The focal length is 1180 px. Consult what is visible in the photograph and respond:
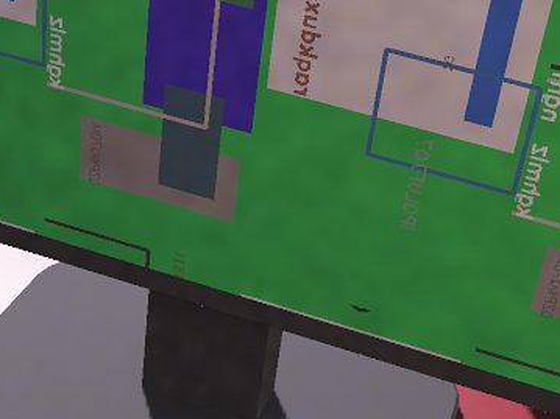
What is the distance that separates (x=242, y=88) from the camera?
1.411 feet

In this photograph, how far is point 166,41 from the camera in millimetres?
431

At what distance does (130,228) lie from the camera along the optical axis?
480mm

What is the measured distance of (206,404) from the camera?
1.736 ft

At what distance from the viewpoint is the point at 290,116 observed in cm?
42.9

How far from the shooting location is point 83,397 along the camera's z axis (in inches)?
20.74

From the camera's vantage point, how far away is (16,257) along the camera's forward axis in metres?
0.623

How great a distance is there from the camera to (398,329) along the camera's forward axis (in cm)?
46.1

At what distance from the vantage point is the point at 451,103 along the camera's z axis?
405 millimetres
